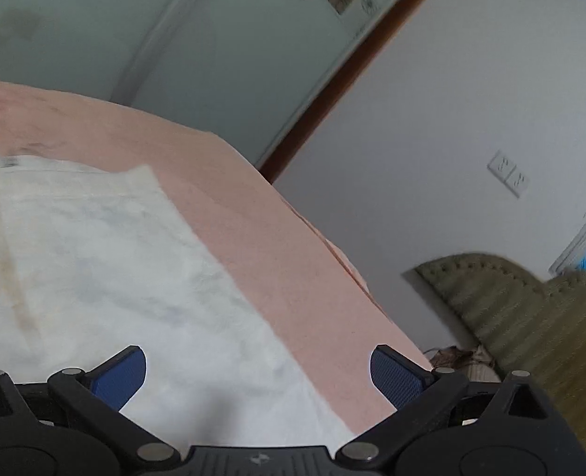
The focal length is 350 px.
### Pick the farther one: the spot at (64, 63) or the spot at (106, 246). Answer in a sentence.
When the spot at (64, 63) and the spot at (106, 246) are compared by camera distance, the farther is the spot at (64, 63).

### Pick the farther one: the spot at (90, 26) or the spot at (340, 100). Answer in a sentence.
When the spot at (90, 26) and the spot at (340, 100) are compared by camera distance, the farther is the spot at (340, 100).

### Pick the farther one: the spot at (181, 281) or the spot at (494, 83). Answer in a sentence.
When the spot at (181, 281) and the spot at (494, 83) are compared by camera distance, the farther is the spot at (494, 83).

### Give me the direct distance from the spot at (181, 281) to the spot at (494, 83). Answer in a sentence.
The actual distance between the spot at (181, 281) and the spot at (494, 83) is close to 140 cm.

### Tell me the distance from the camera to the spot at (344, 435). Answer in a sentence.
The spot at (344, 435) has a depth from the camera of 28 cm.

